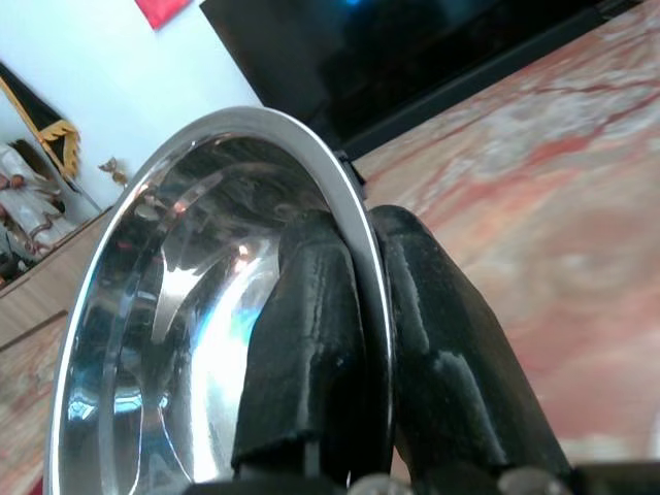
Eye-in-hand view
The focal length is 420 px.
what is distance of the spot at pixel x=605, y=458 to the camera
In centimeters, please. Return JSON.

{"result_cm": 15.8}

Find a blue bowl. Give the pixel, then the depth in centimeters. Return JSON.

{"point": null, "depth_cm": null}

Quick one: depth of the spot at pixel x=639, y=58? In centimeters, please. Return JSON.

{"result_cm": 42.9}

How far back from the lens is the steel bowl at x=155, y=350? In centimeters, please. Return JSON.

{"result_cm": 16.9}

